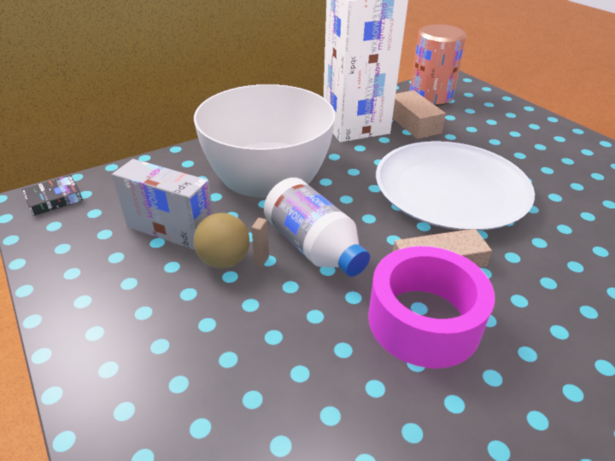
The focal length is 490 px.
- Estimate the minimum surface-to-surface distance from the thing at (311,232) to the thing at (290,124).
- 2.5 cm
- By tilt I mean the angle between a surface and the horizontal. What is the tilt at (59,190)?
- 0 deg
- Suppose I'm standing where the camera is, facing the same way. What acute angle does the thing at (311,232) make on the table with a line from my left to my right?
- 54 deg
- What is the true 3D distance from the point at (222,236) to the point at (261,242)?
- 4.1 cm
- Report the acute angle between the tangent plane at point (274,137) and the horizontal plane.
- 63 deg
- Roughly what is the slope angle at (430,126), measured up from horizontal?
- 90 deg
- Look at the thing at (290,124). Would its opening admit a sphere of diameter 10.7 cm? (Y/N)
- Y
